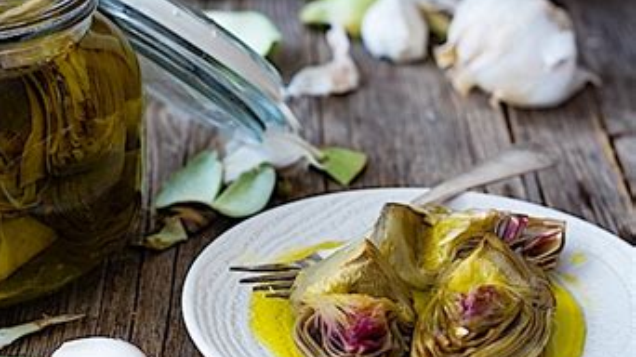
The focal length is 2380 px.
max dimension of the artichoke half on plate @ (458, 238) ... 5.7 cm
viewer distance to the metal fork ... 76.3 cm
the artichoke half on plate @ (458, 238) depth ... 70.6 cm
